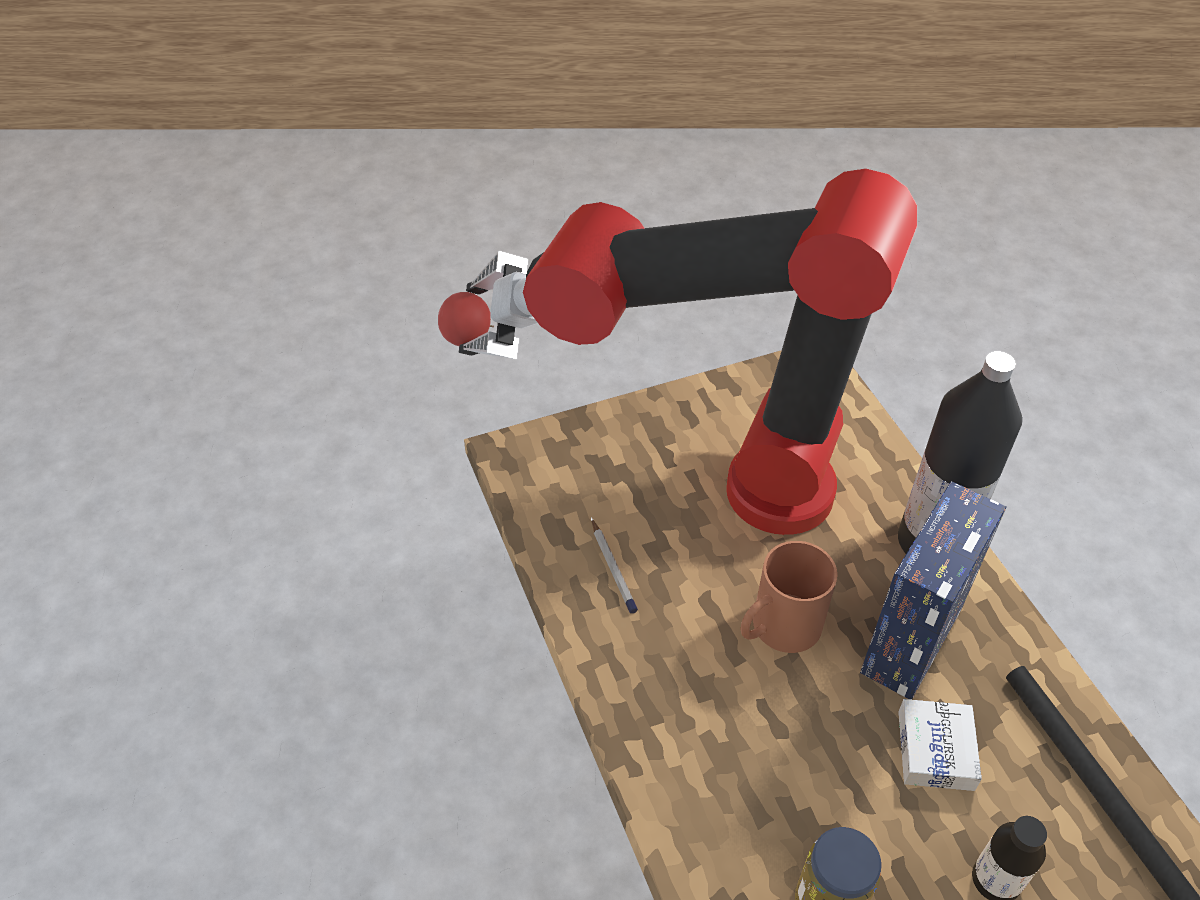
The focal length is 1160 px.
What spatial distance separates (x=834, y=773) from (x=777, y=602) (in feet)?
0.623

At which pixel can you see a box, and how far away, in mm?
(939, 745), 1225 mm

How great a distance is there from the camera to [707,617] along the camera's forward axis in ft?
4.473

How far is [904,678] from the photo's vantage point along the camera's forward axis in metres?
1.273

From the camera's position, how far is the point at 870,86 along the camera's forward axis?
3.502 metres

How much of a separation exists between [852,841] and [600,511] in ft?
1.769

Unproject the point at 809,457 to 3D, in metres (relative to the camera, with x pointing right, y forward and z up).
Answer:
(0.244, 1.345, -0.009)

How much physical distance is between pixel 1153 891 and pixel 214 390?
2.331 meters

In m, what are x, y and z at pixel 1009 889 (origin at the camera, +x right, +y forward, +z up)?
(0.396, 1.118, -0.425)

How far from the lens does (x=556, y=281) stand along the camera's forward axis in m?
1.185

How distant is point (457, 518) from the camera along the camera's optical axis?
258.6 cm

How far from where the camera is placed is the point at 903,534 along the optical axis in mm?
1420

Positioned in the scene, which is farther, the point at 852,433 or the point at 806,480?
the point at 852,433

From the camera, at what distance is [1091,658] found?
2.362m

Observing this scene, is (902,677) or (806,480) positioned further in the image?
(806,480)

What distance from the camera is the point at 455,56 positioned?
11.174 ft

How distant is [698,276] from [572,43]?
2433mm

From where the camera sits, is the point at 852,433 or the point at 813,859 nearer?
the point at 813,859

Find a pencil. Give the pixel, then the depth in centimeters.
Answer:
[614, 569], 139.5 centimeters
